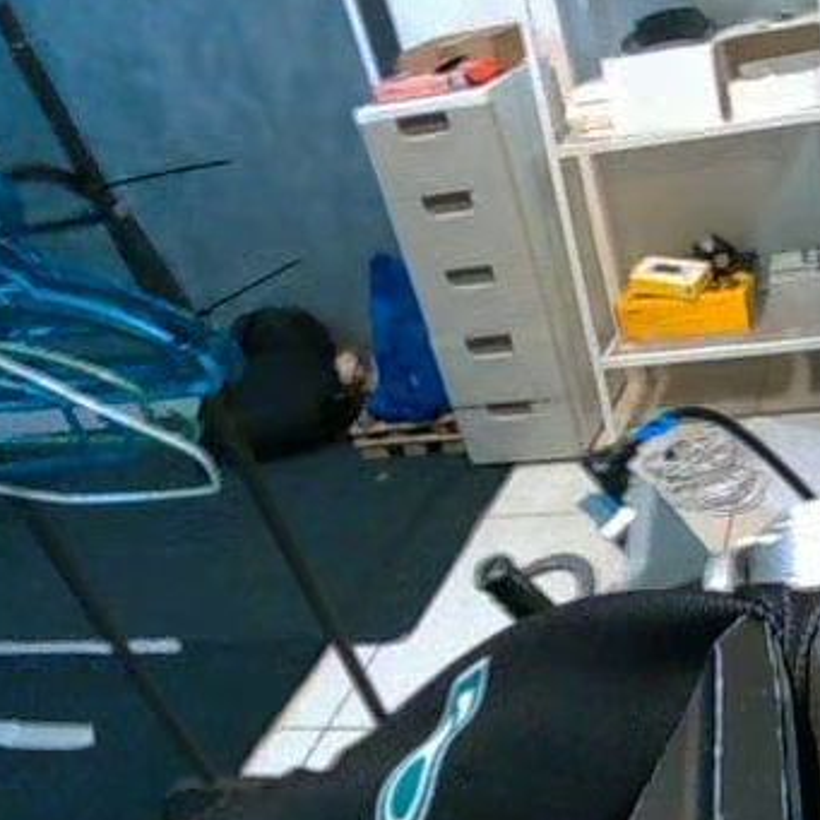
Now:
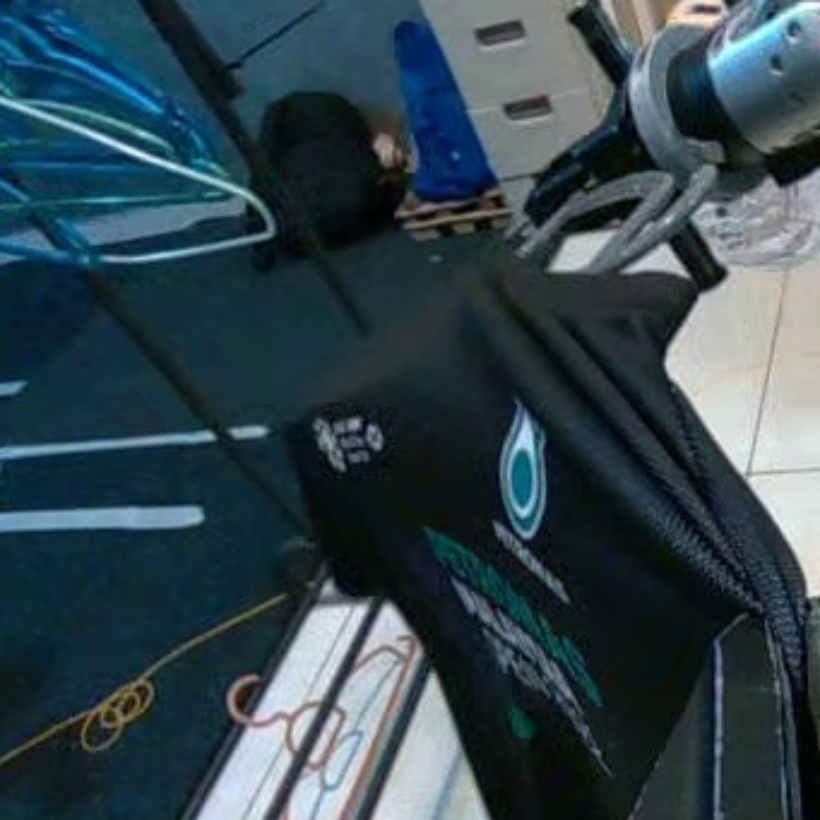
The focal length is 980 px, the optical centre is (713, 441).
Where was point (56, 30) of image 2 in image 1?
[44, 272]
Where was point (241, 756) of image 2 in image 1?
out of view
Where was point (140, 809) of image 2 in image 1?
out of view
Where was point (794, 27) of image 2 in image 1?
moved
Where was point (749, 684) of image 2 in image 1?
on the gripper
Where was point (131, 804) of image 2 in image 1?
out of view
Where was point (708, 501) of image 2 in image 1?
on the gripper
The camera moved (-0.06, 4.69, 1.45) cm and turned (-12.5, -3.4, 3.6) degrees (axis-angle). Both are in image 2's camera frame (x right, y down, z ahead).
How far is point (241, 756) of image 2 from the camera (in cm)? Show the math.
Match in image 1: out of view, so can't triangulate
Depth: about 116.5 cm
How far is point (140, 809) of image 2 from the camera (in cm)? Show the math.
Match in image 1: out of view, so can't triangulate
Depth: about 114.2 cm
